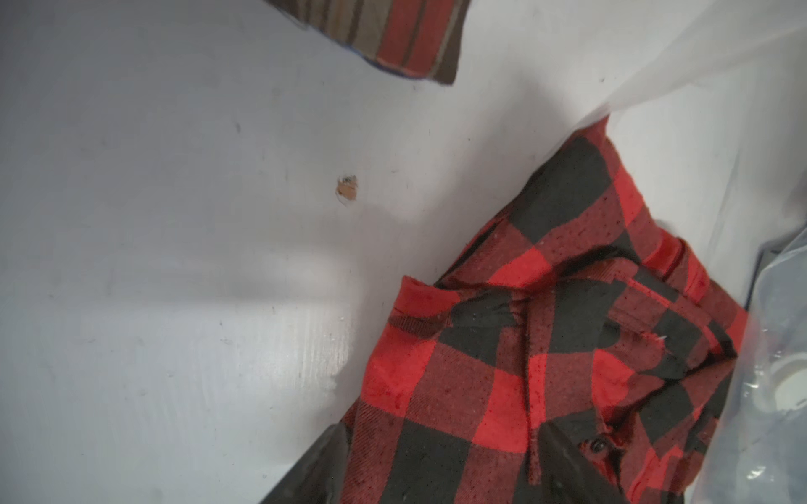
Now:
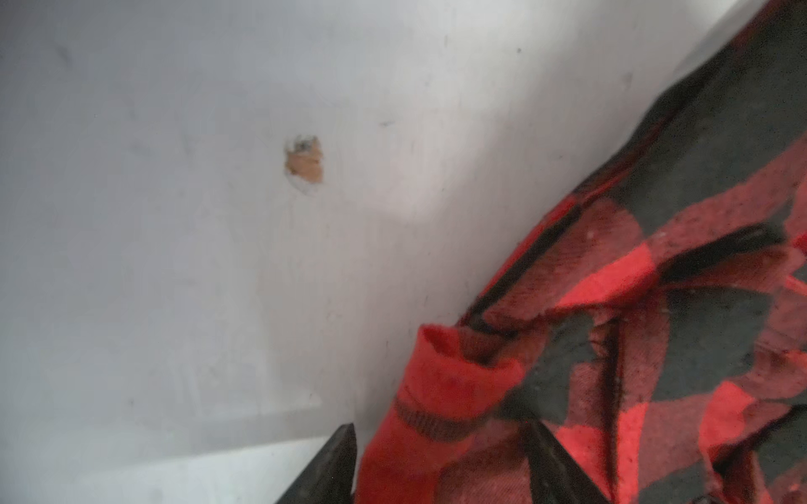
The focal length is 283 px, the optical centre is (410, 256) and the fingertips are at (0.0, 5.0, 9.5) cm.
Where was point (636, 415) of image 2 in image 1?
[540, 361]
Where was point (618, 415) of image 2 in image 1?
[528, 360]
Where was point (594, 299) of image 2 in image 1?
[513, 284]
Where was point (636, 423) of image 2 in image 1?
[541, 368]
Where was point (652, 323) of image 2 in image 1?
[545, 299]
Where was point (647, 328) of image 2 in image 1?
[543, 302]
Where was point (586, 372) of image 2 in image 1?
[510, 334]
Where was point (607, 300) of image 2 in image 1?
[522, 287]
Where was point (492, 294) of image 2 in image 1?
[449, 270]
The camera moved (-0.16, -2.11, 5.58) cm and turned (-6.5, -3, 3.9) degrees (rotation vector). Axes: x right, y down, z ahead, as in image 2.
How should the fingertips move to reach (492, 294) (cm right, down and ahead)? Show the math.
Match in image 1: (449, 270)
Lens distortion: small
With the camera's turn undone = (449, 270) rotated by (6.5, 3, -3.9) degrees = (464, 235)
Disparity in y = 235 − 294 = -59 px
Pixels from centre = 235 − 256 = -21 px
Depth = (focal length × move down − pixels from centre × move ahead) / disparity = (283 × (-2.11) − (-21) × 5.58) / (-59) = (-597.13 − (-117.18)) / (-59) = -479.95 / (-59) = 8.1 cm
Right of the camera = (x − centre x) × depth / focal length = (492 − 410) × 8.1 / 283 = 2.3 cm
Down from the camera = (y − centre y) × depth / focal length = (294 − 256) × 8.1 / 283 = 1.1 cm
From the fingertips = (right, down, depth) − fingertips = (2.3, 1.1, 8.1) − (0.0, 5.0, 9.5) = (2.3, -3.9, -1.4) cm
Between the fingers? no
